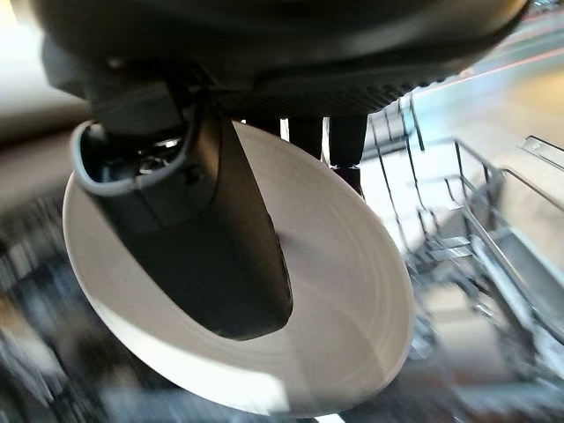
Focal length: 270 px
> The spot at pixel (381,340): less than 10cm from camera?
No
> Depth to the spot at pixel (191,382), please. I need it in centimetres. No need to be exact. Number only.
17
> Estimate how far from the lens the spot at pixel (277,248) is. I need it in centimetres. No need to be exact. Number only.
8
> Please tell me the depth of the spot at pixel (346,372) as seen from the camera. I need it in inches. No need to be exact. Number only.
6
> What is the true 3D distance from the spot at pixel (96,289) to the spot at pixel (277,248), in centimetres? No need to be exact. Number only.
14
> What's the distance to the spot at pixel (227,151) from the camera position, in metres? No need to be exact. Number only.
0.06
